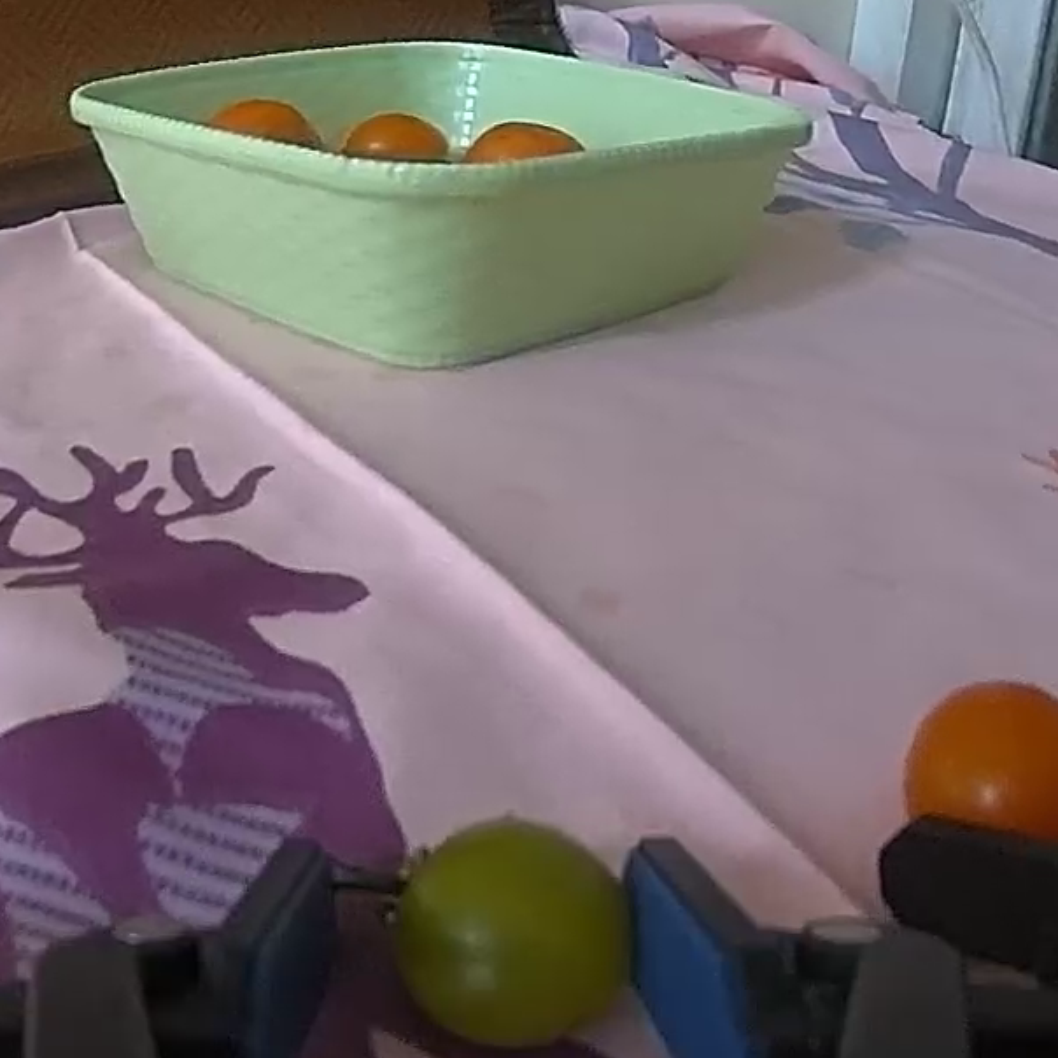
- For a two-finger grasp, how wide is the green round fruit at (510, 916)? Roughly is fine.
- 26 millimeters.
- Could you tell me how far apart the light green basket at (393, 261) and the orange fruit at (1006, 759) really are? Roughly is fine.
- 177 millimeters.
- Say which is nearer to the lens: the light green basket or the orange fruit at (1006, 759).
- The orange fruit.
